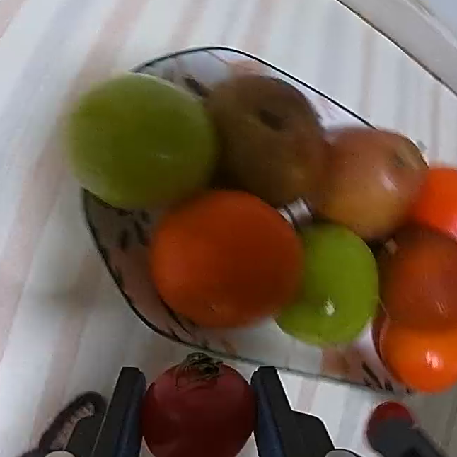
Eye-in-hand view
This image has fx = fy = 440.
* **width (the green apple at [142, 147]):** 2.2 inches
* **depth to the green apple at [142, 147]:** 6.0 inches
